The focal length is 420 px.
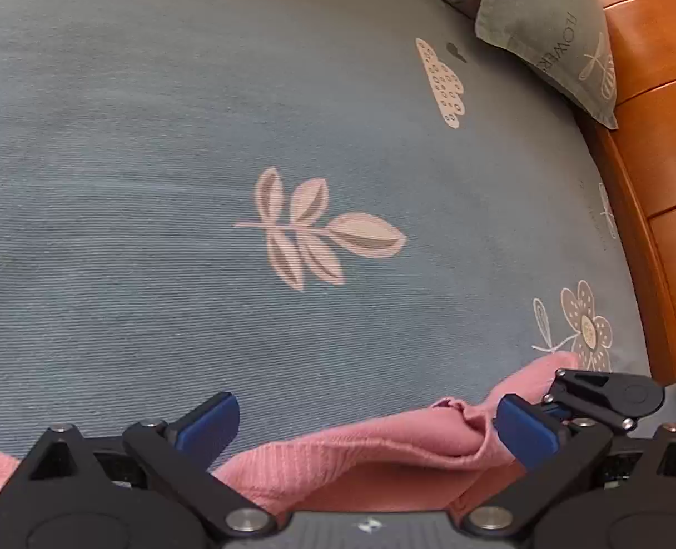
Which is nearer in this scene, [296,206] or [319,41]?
[296,206]

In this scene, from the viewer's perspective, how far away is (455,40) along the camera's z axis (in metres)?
0.512

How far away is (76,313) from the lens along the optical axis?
0.530 feet

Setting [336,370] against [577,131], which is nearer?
[336,370]

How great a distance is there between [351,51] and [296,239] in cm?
21.4

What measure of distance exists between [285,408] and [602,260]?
60.0cm

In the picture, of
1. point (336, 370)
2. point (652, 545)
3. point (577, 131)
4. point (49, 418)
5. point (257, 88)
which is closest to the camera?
point (652, 545)

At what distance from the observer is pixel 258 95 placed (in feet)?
0.871

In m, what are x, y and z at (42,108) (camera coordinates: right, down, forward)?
(-0.164, -0.094, 0.173)

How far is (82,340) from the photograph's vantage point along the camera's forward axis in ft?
0.524

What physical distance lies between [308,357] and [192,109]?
0.539 ft

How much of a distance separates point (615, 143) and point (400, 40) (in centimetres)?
60.5

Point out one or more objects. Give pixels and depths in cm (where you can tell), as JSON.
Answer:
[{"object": "grey pillow", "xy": [546, 36], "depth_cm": 53.1}, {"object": "blue bedsheet", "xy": [207, 148], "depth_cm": 23.0}, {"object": "sweater", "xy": [374, 459]}]

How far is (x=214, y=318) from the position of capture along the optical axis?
202 mm

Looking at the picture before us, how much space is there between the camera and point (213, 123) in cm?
23.7

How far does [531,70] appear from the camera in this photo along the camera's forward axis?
69.5cm

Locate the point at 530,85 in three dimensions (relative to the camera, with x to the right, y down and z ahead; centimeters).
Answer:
(34.5, -35.5, 65.2)

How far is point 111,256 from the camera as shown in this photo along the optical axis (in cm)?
17.9
